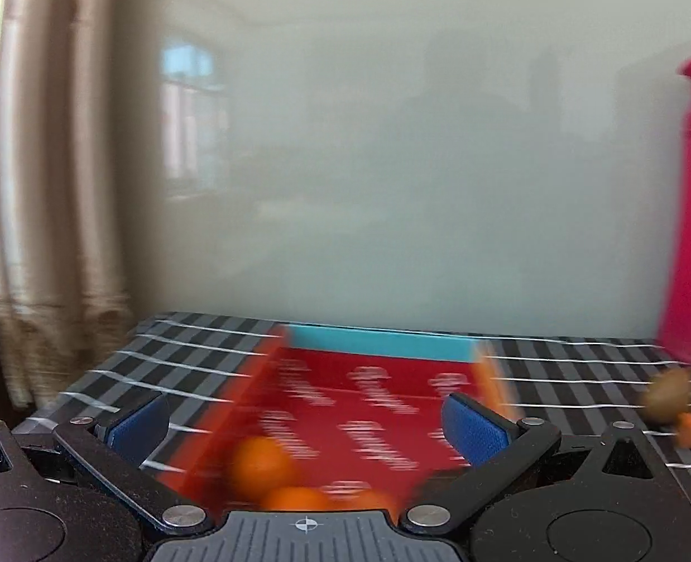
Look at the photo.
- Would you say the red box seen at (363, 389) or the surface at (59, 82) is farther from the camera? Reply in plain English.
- Probably the surface at (59, 82).
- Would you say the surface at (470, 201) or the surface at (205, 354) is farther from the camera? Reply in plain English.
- Probably the surface at (470, 201).
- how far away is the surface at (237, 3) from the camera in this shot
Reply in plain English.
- Approximately 46.6 centimetres.
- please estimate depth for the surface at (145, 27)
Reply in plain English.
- 49.0 centimetres.
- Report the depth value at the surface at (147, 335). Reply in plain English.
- 45.1 centimetres.
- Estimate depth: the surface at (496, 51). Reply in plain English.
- 43.6 centimetres.
